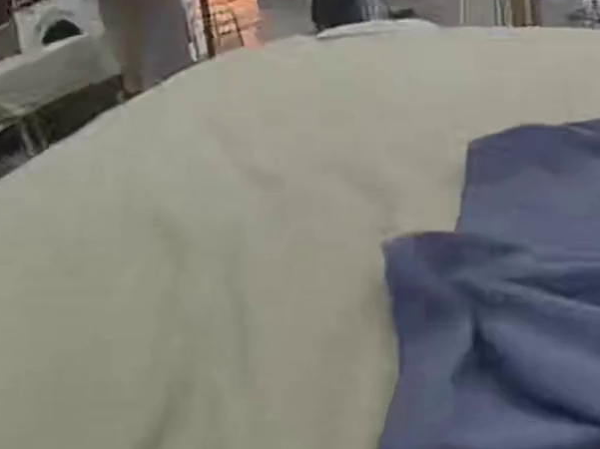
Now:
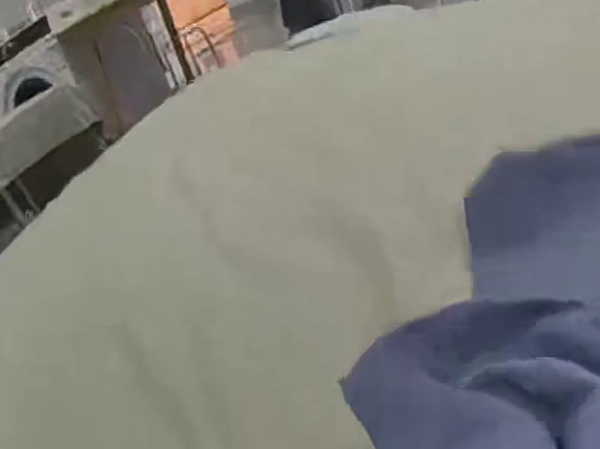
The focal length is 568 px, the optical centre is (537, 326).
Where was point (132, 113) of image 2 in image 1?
[153, 75]
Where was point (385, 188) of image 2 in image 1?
[395, 147]
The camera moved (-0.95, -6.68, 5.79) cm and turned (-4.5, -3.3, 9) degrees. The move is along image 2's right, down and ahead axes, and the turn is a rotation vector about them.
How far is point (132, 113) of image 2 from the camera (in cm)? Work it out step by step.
In image 1: (153, 75)
Lens distortion: too large to triangulate
Estimated depth ≈ 183.7 cm
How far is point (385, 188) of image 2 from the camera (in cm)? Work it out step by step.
In image 1: (395, 147)
Lens distortion: too large to triangulate
Estimated depth ≈ 37.6 cm
